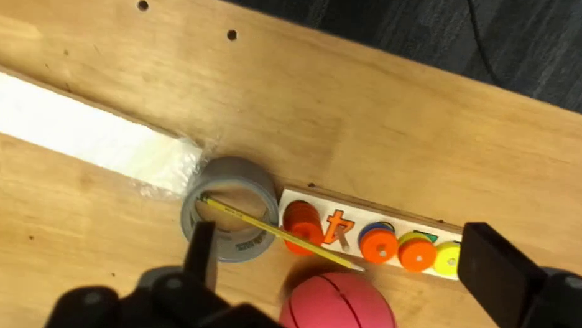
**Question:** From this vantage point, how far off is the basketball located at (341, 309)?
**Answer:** 41.7 centimeters

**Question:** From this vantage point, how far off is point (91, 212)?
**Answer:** 45.4 centimeters

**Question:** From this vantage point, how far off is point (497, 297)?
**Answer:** 14.1 centimeters

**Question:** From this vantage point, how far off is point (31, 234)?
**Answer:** 45.8 centimeters

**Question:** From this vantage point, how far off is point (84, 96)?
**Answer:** 41.7 centimeters

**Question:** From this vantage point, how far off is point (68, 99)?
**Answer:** 38.8 centimeters

